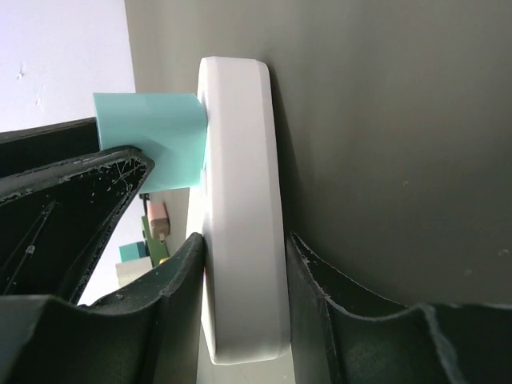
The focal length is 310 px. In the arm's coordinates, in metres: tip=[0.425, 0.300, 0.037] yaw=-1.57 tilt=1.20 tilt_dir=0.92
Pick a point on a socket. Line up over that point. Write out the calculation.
Socket: at (236, 120)
Where the gripper would land: (248, 237)
Offset right in the picture ≈ -0.003 m
Offset up in the picture ≈ 0.054 m
Picture right, in the arm's axes = (cos(yaw), sin(yaw)) = (cos(-1.57), sin(-1.57)) = (0.001, -1.000)
Picture up, in the arm's axes = (-sin(yaw), cos(yaw)) = (1.000, 0.001)
Move = offset right × picture right + offset up × picture up = -0.003 × (0.001, -1.000) + 0.054 × (1.000, 0.001) = (0.054, 0.003) m
Target = tip + move = (0.425, 0.300) + (0.054, 0.003) = (0.479, 0.303) m
Length of the move = √(0.054² + 0.003²) = 0.054 m
Lined up to begin with (within 0.02 m)? 0.054 ≥ 0.02, so no
